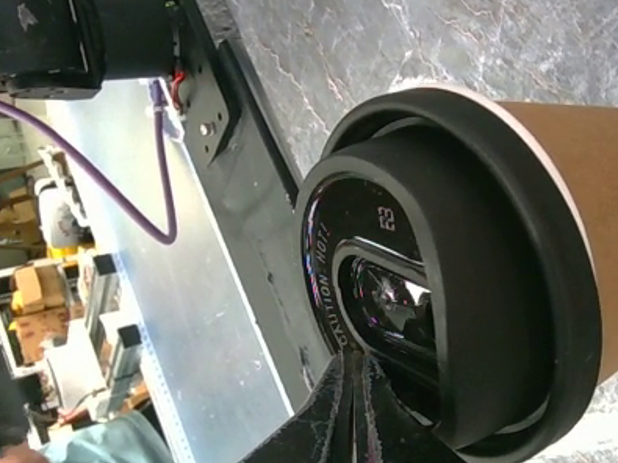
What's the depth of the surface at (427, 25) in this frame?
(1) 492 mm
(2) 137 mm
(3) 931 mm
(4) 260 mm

(4)

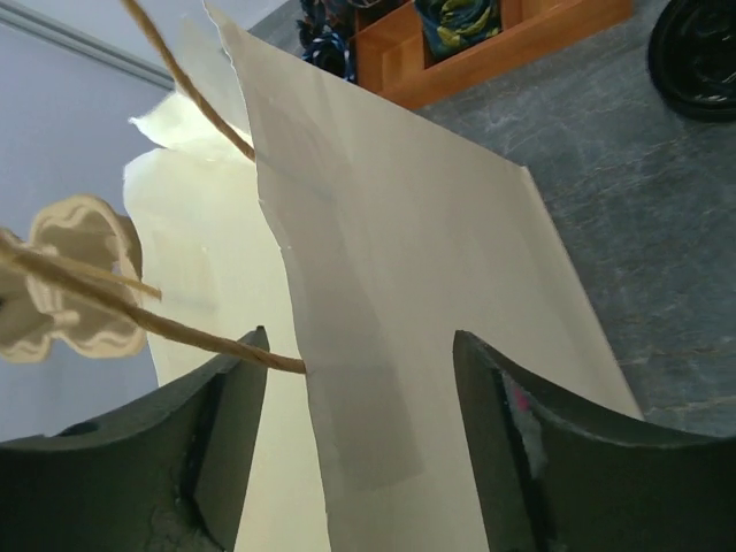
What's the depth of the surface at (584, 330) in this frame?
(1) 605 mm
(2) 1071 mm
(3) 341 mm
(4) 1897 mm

(3)

